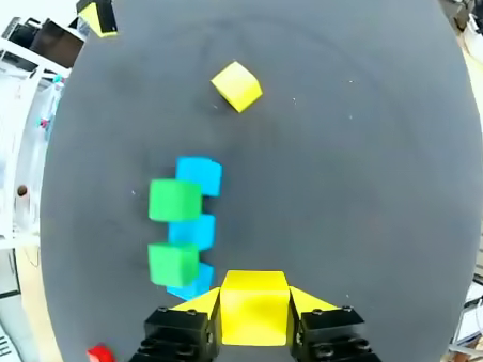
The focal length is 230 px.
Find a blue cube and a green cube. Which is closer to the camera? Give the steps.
Blue cube: pixel (202, 283), depth ~ 19.1 cm
Green cube: pixel (173, 198), depth ~ 15.3 cm
Depths: 15.3 < 19.1
Closer to the camera: green cube
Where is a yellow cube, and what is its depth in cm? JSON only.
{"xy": [237, 85], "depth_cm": 17.5}
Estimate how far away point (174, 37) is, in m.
0.229
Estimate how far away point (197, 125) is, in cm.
21.5
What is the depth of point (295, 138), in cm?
19.4
